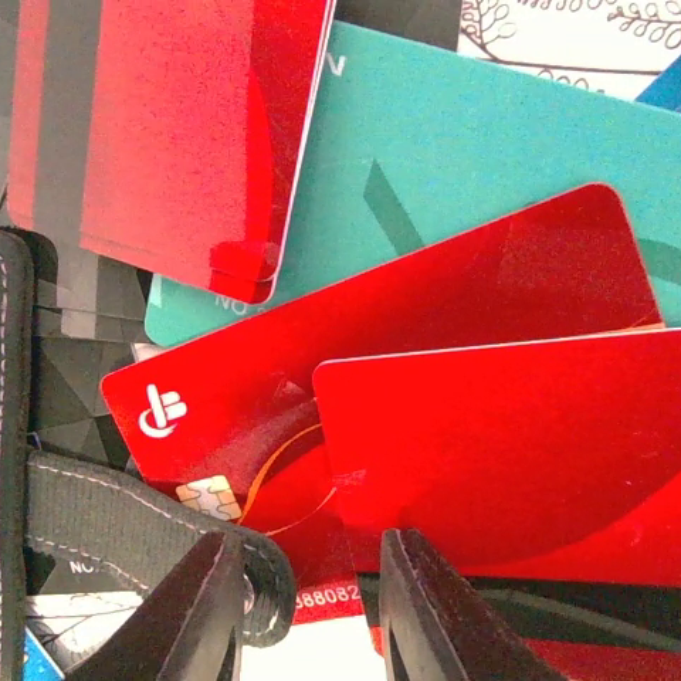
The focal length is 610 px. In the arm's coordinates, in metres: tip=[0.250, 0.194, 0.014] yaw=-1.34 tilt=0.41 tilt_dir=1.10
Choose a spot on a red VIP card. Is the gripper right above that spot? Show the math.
Red VIP card: at (206, 64)
Going straight down, the gripper lands at: (329, 548)
Gap right in the picture ≈ -0.017 m
Gap up in the picture ≈ 0.075 m
Picture right, in the arm's axes = (cos(yaw), sin(yaw)) = (cos(-1.34), sin(-1.34)) = (0.229, -0.973)
Picture up, in the arm's axes = (-sin(yaw), cos(yaw)) = (0.973, 0.229)
Move = gap right × picture right + gap up × picture up = -0.017 × (0.229, -0.973) + 0.075 × (0.973, 0.229) = (0.069, 0.034) m
Target = tip + move = (0.250, 0.194) + (0.069, 0.034) = (0.319, 0.228) m
Distance to move = √(0.069² + 0.034²) = 0.077 m
Lined up (within 0.02 m)? 0.077 ≥ 0.02, so no
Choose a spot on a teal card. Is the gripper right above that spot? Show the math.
Teal card: at (453, 138)
Going straight down, the gripper lands at: (329, 548)
Gap right in the picture ≈ 0.018 m
Gap up in the picture ≈ 0.063 m
Picture right, in the arm's axes = (cos(yaw), sin(yaw)) = (cos(-1.34), sin(-1.34)) = (0.229, -0.973)
Picture up, in the arm's axes = (-sin(yaw), cos(yaw)) = (0.973, 0.229)
Move = gap right × picture right + gap up × picture up = 0.018 × (0.229, -0.973) + 0.063 × (0.973, 0.229) = (0.065, -0.003) m
Target = tip + move = (0.250, 0.194) + (0.065, -0.003) = (0.315, 0.191) m
Distance to move = √(0.065² + (-0.003)²) = 0.065 m
Lined up (within 0.02 m)? 0.065 ≥ 0.02, so no
